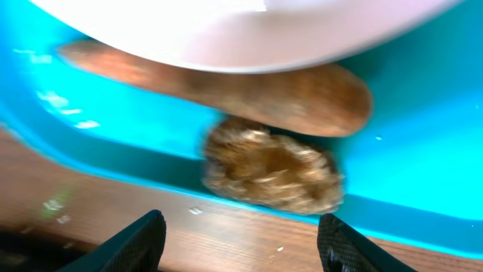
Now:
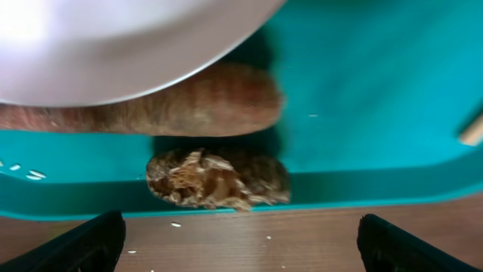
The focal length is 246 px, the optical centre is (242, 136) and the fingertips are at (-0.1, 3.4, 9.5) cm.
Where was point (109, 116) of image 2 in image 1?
[203, 84]
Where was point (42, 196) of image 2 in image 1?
[87, 145]
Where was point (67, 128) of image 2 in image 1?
[152, 86]
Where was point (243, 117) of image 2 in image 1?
[336, 119]
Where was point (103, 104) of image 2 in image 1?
[212, 71]
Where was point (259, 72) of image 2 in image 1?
[360, 81]
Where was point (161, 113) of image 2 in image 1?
[260, 94]
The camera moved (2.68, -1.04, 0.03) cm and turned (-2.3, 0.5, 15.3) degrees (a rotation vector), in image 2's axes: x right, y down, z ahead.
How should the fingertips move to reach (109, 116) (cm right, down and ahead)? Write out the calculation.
Match in image 1: (203, 84)
Lens distortion: small
Corrected for the turn = (203, 84) rotated by (2.3, -0.5, -15.3) degrees = (187, 86)
Disparity in x = 187 - 109 = 78 px
Pixels from centre = 187 - 242 = -55 px
Depth = (focal length × move right - pixels from centre × move ahead) / disparity = (246 × 2.68 - (-55) × 0.03) / 78 = (659.28 - (-1.65)) / 78 = 660.93 / 78 = 8.5 cm
Right of the camera = (x - centre x) × depth / focal length = (109 - 242) × 8.5 / 246 = -4.6 cm
Down from the camera = (y - centre y) × depth / focal length = (116 - 136) × 8.5 / 246 = -0.7 cm
Offset = (right, down, depth) - fingertips = (-4.6, -0.7, 8.5) - (-0.1, 3.4, 9.5) = (-4.5, -4.1, -1.0) cm
Between the fingers? no
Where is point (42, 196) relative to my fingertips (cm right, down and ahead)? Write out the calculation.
Match in image 1: (87, 145)
Lens distortion: small
Corrected for the turn = (87, 145) rotated by (2.3, -0.5, -15.3) degrees = (91, 176)
Disparity in x = 91 - 42 = 49 px
Pixels from centre = 91 - 242 = -151 px
Depth = (focal length × move right - pixels from centre × move ahead) / disparity = (246 × 2.68 - (-151) × 0.03) / 49 = (659.28 - (-4.53)) / 49 = 663.81 / 49 = 13.5 cm
Right of the camera = (x - centre x) × depth / focal length = (42 - 242) × 13.5 / 246 = -11.0 cm
Down from the camera = (y - centre y) × depth / focal length = (196 - 136) × 13.5 / 246 = 3.3 cm
Offset = (right, down, depth) - fingertips = (-11.0, 3.3, 13.5) - (-0.1, 3.4, 9.5) = (-10.9, -0.1, 4.0) cm
Between the fingers? no
